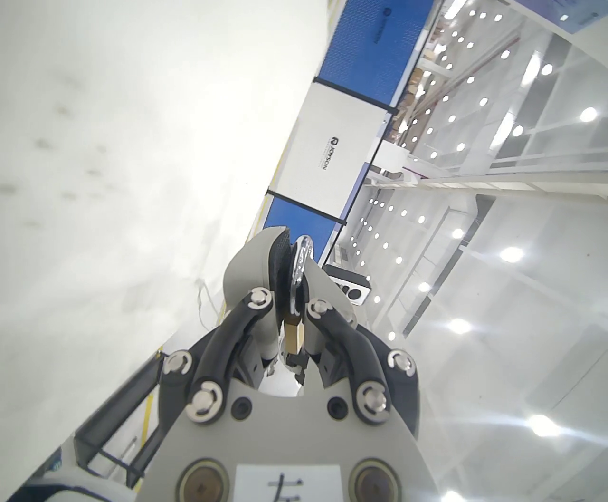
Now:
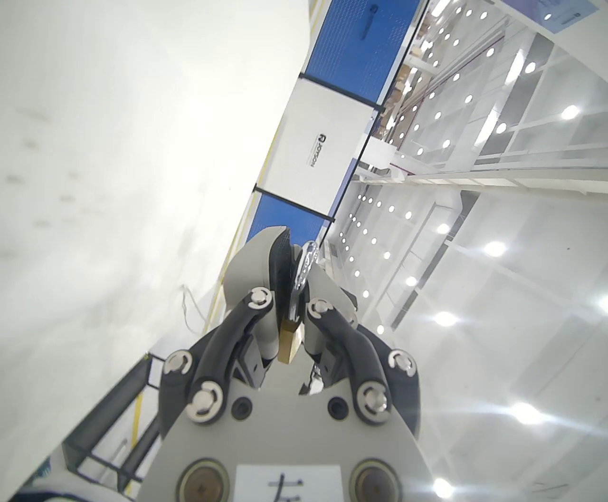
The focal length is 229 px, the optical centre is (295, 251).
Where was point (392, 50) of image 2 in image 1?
[405, 53]
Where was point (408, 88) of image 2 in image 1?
[421, 92]
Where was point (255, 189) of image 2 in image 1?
[268, 192]
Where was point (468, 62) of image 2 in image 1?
[482, 64]
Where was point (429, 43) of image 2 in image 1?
[443, 47]
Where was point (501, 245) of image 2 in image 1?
[518, 251]
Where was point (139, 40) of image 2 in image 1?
[167, 20]
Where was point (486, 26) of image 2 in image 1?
[500, 29]
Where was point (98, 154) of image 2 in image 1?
[123, 134]
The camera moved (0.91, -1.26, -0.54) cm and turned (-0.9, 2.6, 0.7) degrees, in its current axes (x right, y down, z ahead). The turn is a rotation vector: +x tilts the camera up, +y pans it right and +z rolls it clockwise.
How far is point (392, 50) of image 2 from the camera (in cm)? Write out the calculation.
Match in image 1: (405, 53)
Lens distortion: too large to triangulate
Depth by eye ≈ 230.0 cm
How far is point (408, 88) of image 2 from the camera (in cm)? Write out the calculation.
Match in image 1: (421, 92)
Lens distortion: too large to triangulate
Depth by eye ≈ 1286.0 cm
